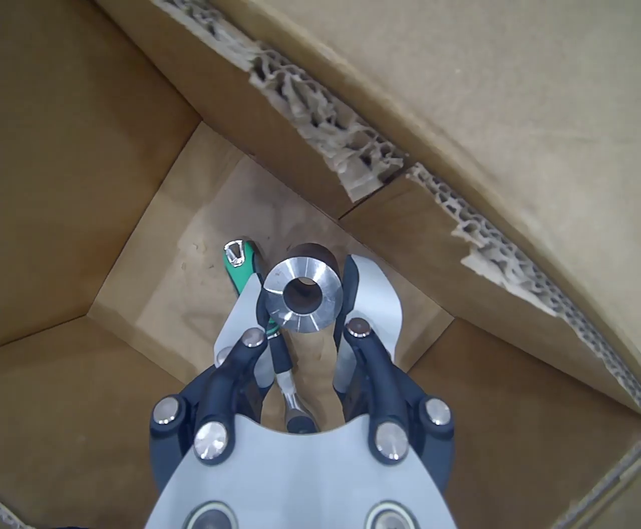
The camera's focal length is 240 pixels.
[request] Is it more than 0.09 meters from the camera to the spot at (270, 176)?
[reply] yes
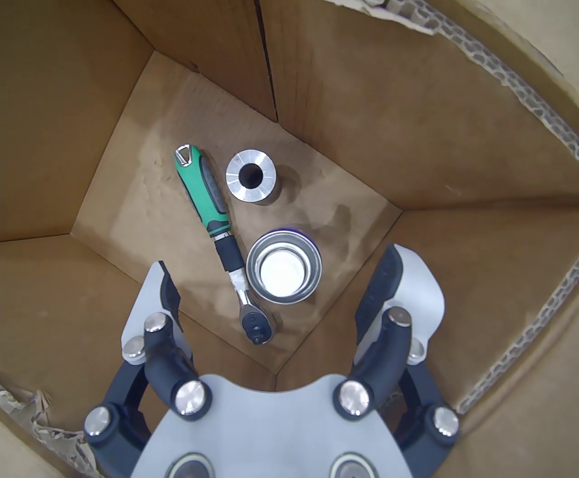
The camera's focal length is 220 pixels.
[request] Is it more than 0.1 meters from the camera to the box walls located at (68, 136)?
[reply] yes
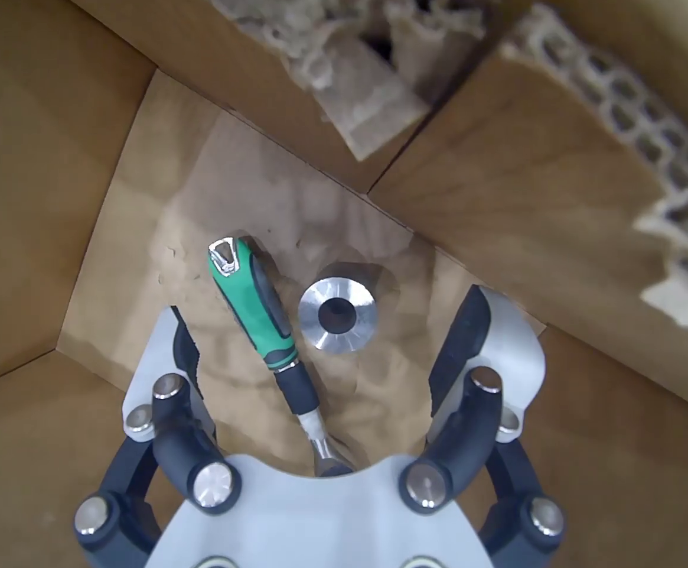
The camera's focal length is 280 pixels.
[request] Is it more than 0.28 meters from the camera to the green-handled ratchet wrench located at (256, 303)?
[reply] no
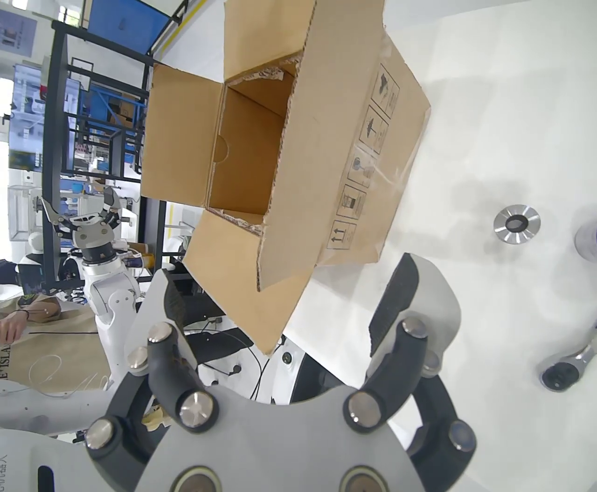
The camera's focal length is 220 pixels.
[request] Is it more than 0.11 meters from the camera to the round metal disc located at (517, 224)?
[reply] yes
